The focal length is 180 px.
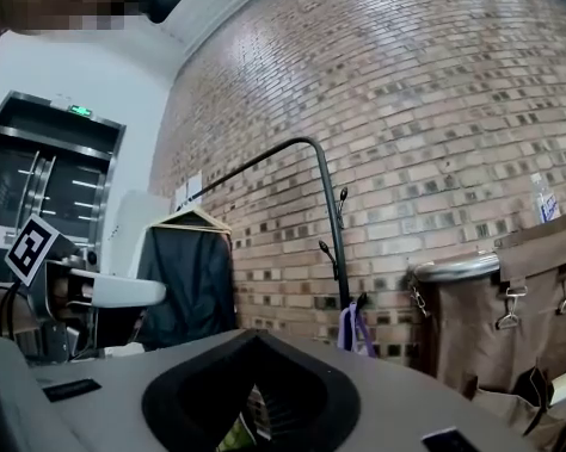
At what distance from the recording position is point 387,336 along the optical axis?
0.547 metres

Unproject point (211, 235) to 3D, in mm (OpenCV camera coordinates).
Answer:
(-406, 53, 982)

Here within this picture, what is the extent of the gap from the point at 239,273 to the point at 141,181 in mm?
2407

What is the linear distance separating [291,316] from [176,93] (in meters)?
3.781

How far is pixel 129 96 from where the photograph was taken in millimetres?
2160

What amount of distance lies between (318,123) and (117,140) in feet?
9.557

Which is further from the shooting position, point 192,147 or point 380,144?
point 192,147

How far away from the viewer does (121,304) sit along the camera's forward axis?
5.06 inches

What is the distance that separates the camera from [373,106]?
717 mm

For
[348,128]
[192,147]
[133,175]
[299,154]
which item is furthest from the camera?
[133,175]

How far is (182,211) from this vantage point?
910mm

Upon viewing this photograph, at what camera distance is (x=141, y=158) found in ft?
7.330

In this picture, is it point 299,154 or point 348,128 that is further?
point 299,154

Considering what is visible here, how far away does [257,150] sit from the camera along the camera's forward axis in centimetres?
105.7

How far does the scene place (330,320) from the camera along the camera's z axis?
670 mm

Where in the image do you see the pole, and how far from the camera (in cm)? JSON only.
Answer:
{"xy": [331, 218], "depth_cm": 50.6}

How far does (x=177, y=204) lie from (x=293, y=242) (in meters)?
1.289

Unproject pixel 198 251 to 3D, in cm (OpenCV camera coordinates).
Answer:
(-45.4, 13.4, 90.2)
